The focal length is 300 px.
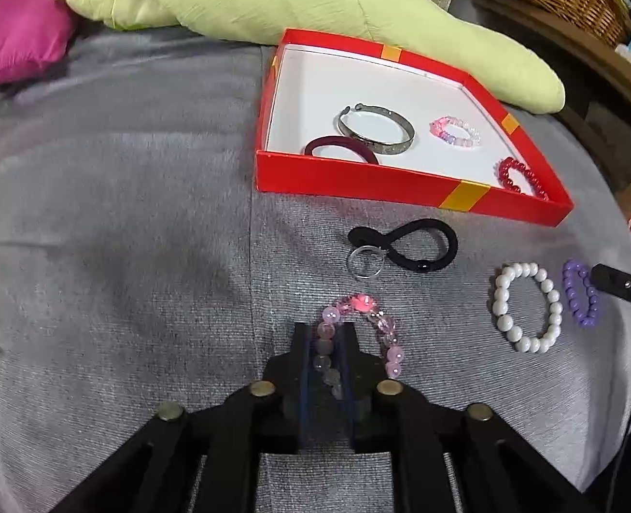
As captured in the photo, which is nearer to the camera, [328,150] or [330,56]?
[328,150]

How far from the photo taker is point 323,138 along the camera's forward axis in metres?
0.20

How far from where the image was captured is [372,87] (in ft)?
0.89

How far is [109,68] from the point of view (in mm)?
276

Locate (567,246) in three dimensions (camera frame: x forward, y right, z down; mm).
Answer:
(202, 235, -9)

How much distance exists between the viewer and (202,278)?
0.452 feet

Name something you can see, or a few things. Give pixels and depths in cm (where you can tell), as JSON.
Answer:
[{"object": "silver ring", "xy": [365, 263]}, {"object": "pink bead bracelet", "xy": [359, 303]}, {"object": "white bead bracelet", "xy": [526, 305]}, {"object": "silver bangle", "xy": [376, 132]}, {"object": "red box", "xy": [368, 185], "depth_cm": 17.0}, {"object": "dark red band", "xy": [341, 149]}]

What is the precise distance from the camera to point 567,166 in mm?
311

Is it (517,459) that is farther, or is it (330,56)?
(330,56)

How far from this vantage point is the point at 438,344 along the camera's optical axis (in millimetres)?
136

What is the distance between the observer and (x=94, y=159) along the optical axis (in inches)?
6.77

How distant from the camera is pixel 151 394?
4.10 inches

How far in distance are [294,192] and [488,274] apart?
13.2 centimetres

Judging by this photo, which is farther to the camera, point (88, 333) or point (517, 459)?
point (88, 333)

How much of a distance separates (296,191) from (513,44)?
0.52m

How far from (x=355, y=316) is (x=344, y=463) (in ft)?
0.23

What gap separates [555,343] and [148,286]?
0.25m

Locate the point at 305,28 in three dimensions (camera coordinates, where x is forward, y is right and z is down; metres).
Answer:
(0.292, -0.014, -0.287)
